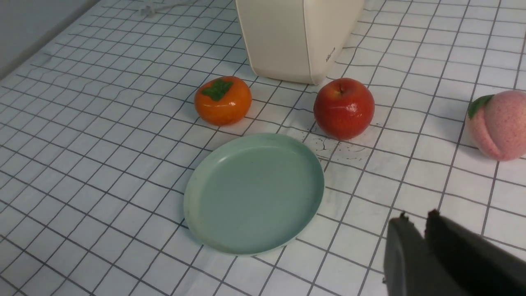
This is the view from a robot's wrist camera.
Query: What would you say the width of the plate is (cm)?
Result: approx. 18.6cm
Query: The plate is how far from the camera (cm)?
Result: approx. 49.2cm
